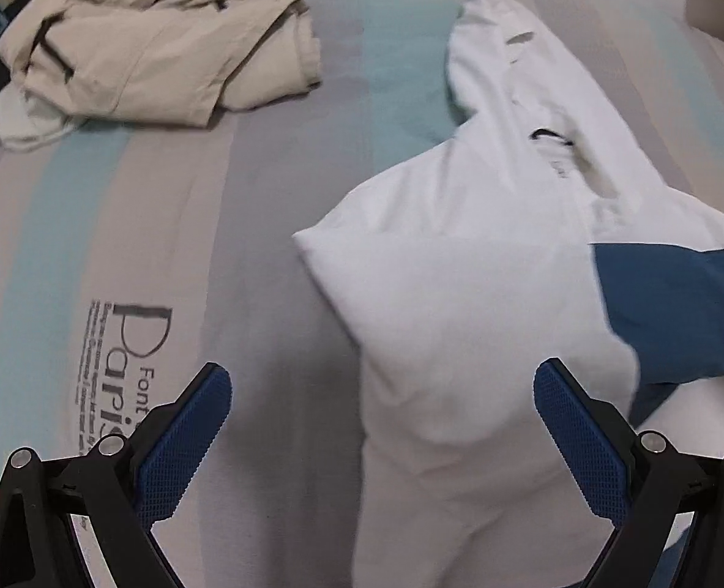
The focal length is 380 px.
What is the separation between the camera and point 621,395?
0.216 metres

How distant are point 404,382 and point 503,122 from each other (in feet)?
0.851

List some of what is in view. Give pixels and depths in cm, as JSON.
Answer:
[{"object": "crumpled beige garment", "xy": [152, 40], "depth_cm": 29.0}, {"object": "striped bedsheet", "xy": [79, 242], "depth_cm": 30.3}]

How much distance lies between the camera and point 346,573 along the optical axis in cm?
21.1

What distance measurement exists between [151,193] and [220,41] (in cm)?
17.4

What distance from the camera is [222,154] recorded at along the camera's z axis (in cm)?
34.0

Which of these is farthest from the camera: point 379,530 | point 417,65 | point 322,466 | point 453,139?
point 417,65

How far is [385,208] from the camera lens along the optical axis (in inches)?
11.10

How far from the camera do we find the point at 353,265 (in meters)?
0.264

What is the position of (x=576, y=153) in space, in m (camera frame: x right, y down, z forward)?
(0.225, -0.145, 0.329)

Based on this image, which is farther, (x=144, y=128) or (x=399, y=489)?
(x=144, y=128)

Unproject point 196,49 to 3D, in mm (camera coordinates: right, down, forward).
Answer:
(-176, -247, 302)

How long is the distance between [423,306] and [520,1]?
0.563 metres

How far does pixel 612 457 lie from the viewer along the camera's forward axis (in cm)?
6.3

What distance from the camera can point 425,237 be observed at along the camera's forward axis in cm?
27.8

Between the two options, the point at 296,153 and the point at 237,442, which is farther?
the point at 296,153

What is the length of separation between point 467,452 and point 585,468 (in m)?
0.147

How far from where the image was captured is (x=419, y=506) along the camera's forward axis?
0.210 meters
